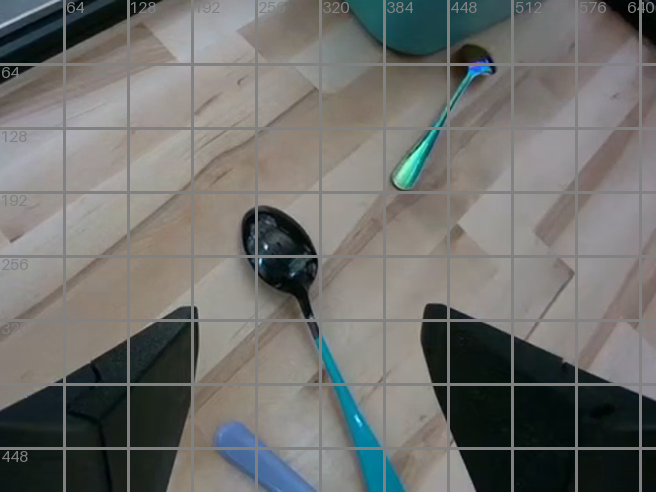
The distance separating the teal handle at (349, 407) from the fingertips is 173 mm.
